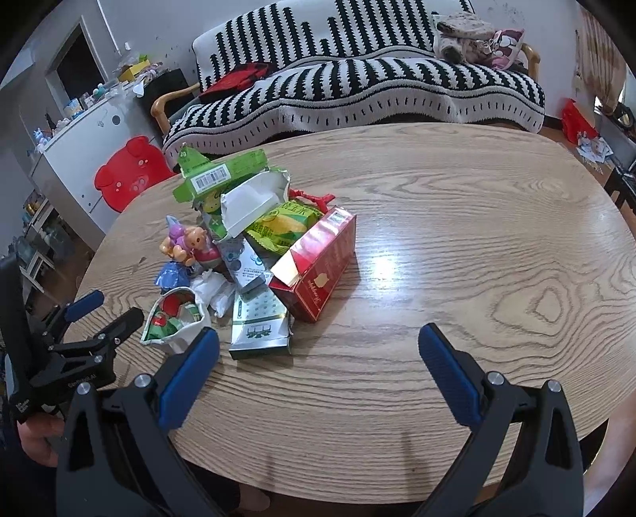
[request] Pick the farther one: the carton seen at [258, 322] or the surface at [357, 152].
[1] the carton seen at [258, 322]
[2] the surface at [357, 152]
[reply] 2
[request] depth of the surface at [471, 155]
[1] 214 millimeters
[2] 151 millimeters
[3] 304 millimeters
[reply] 3
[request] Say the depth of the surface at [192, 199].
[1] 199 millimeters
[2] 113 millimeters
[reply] 1
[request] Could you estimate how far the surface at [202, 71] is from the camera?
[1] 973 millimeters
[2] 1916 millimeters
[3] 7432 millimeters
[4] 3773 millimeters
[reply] 1
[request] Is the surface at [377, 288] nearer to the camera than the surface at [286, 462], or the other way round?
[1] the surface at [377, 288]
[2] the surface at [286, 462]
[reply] 2
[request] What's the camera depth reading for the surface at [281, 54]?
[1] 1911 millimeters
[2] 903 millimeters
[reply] 2
